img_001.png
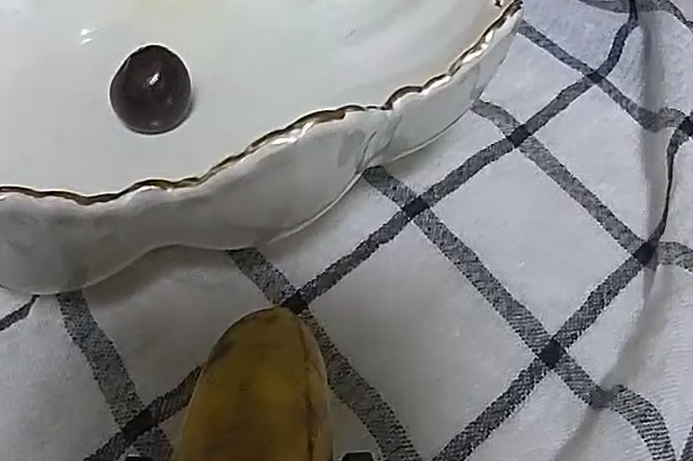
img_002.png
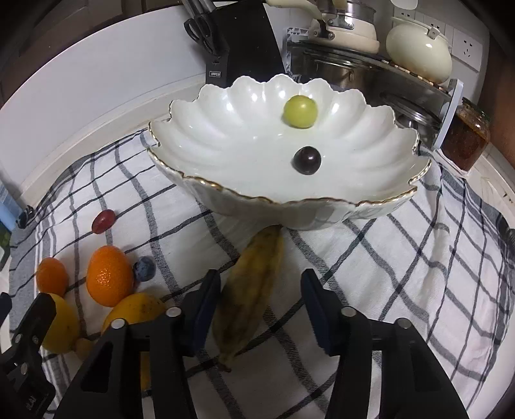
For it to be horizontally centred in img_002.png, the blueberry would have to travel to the right.
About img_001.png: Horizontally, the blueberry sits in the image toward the left.
